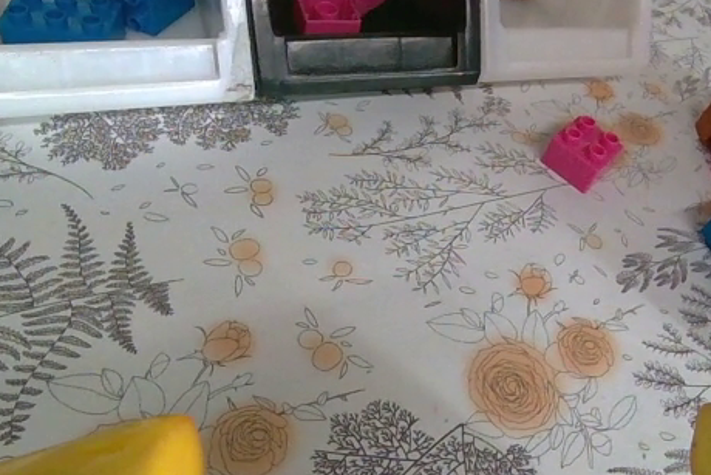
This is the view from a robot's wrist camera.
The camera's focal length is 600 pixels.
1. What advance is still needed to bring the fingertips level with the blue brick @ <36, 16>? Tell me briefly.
23.5 centimeters ahead.
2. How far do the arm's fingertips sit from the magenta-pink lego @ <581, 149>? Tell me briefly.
25.7 centimeters away.
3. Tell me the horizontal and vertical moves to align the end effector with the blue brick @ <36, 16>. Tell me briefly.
Approximately 19.7 centimeters to the left and 3.4 centimeters up.
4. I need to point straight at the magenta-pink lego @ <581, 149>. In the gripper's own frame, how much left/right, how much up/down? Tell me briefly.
Go 7.7 centimeters to the right and 3.7 centimeters down.
